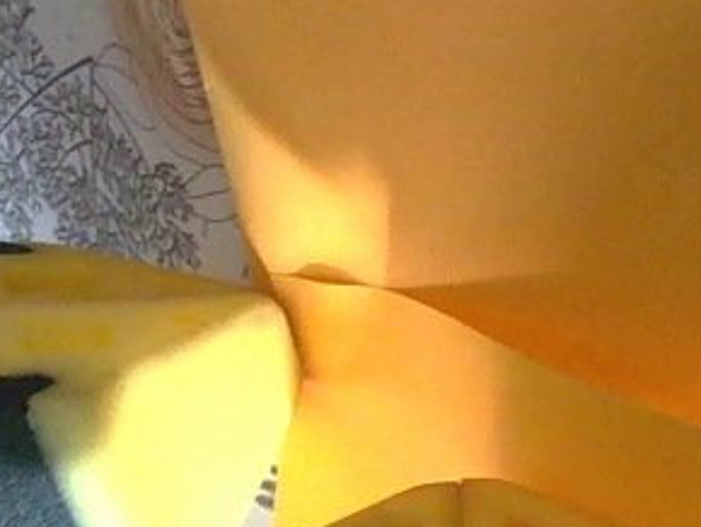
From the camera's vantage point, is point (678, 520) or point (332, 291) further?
point (332, 291)

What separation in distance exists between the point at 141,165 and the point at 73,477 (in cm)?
6.0

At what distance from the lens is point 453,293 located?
10.1 centimetres

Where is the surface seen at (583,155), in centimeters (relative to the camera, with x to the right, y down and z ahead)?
(2.1, -1.0, 8.3)

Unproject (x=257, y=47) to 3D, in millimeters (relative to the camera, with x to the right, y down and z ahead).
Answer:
(-11, -25, 109)

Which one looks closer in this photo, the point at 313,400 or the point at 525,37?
the point at 525,37

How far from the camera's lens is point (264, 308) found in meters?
0.119

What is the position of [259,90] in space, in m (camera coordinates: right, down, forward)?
(-0.011, -0.020, 0.112)

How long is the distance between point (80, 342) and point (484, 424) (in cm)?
4.4

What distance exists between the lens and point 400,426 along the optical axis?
0.376ft

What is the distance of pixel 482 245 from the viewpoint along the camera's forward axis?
0.314 feet

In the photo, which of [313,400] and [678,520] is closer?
[678,520]

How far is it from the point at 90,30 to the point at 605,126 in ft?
0.294

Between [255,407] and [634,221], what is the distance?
5.6 centimetres

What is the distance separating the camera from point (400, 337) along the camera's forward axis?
0.359 feet

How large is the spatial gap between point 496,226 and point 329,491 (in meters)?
0.051

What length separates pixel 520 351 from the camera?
0.096 m

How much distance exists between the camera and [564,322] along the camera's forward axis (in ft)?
0.299

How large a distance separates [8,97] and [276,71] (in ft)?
0.270

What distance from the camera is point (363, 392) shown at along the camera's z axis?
11.8 centimetres

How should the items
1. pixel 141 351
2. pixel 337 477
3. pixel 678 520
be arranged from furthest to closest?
pixel 337 477
pixel 141 351
pixel 678 520

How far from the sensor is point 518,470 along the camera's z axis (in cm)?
9.9

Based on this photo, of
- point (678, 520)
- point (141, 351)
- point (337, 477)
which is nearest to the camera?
point (678, 520)
